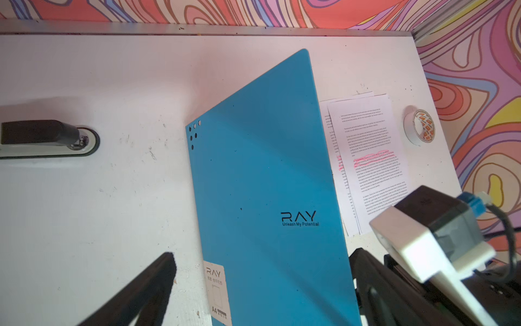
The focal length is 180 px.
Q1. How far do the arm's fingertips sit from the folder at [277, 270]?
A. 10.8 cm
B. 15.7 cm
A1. A.

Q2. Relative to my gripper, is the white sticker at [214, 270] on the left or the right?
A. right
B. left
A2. B.

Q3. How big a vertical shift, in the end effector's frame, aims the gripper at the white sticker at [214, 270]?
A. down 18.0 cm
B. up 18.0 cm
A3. A.

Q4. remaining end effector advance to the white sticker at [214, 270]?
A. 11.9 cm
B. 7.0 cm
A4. A.

